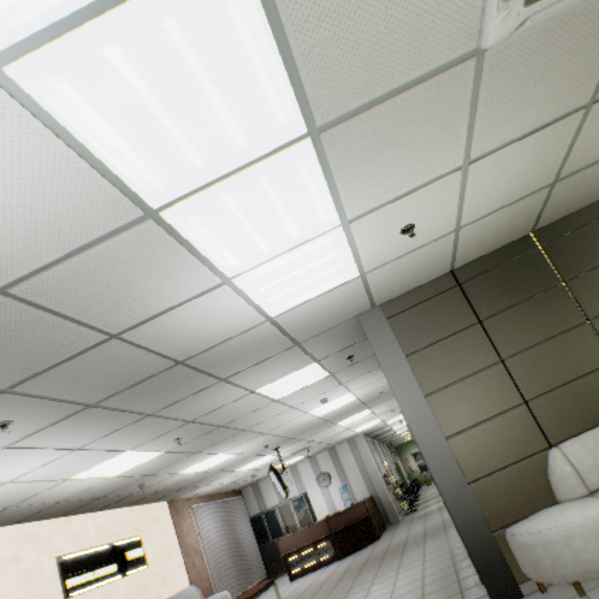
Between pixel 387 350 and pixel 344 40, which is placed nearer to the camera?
pixel 344 40

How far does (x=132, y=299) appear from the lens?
334 centimetres

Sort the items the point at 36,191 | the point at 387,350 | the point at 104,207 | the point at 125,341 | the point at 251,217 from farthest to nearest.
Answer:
1. the point at 387,350
2. the point at 125,341
3. the point at 251,217
4. the point at 104,207
5. the point at 36,191

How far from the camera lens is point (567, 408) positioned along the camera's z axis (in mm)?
4353

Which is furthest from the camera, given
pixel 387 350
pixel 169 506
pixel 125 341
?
pixel 169 506

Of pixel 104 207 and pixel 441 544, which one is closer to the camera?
pixel 104 207

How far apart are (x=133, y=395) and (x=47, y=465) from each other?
1958 millimetres

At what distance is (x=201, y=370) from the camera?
16.4ft

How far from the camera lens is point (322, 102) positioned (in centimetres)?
242

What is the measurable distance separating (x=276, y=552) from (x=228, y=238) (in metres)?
15.2

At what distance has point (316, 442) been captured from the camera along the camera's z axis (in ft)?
44.1

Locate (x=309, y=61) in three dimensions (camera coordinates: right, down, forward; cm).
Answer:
(6, -108, 219)

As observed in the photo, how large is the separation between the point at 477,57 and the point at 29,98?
2.18 m

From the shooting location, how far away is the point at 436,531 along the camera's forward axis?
9.55 m

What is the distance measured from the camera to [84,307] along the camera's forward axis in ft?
10.6

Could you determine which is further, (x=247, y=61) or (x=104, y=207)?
(x=104, y=207)

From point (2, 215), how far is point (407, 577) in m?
7.21

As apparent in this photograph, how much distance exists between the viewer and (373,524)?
13.0m

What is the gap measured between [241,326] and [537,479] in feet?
10.9

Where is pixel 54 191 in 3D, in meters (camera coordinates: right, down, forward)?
(-1.15, -0.49, 2.33)

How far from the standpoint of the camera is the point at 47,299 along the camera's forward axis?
3002mm

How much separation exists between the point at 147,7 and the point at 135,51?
17 centimetres

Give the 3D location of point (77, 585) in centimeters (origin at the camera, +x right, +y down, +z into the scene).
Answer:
(-403, 526, 828)
